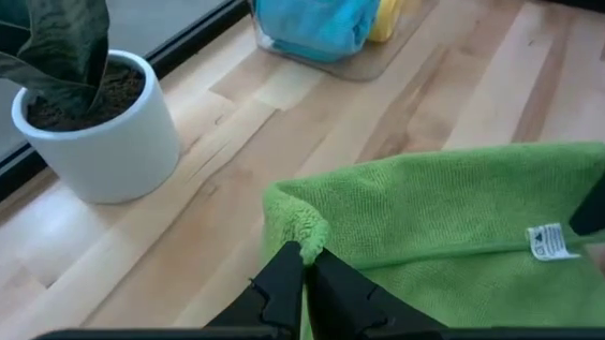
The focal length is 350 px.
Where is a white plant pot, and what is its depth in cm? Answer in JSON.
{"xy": [112, 160], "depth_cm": 23.7}
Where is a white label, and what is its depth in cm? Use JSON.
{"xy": [548, 245], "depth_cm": 20.2}
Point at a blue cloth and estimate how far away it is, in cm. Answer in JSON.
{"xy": [319, 28], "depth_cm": 32.0}
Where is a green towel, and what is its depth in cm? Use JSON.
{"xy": [422, 216], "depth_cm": 21.0}
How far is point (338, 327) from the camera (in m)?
0.07
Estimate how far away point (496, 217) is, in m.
0.21
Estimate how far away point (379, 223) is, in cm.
20.3
